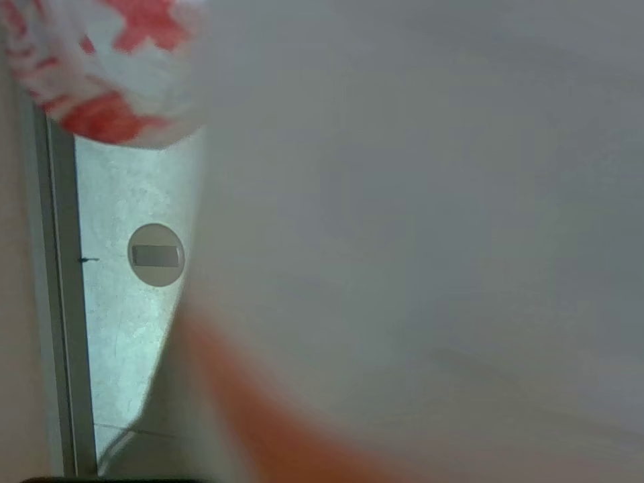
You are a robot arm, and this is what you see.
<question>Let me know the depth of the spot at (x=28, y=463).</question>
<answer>About 423 mm</answer>
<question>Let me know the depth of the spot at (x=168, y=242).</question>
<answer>About 419 mm</answer>
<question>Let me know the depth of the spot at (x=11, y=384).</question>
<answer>About 402 mm</answer>
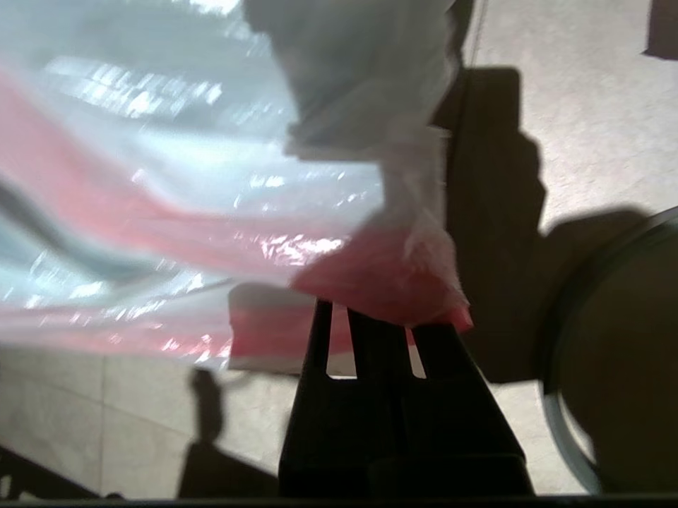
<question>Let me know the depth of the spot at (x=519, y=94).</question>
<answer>About 315 mm</answer>
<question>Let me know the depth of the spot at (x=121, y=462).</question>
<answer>About 478 mm</answer>
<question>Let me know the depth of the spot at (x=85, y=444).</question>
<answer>About 488 mm</answer>
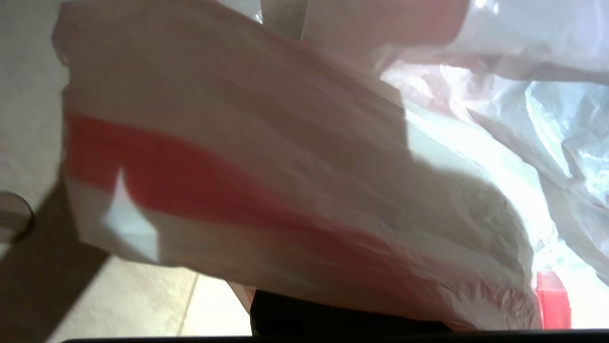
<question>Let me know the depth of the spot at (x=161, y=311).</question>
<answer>About 377 mm</answer>
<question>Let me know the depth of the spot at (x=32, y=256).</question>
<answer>About 359 mm</answer>
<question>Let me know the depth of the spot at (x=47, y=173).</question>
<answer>About 354 mm</answer>
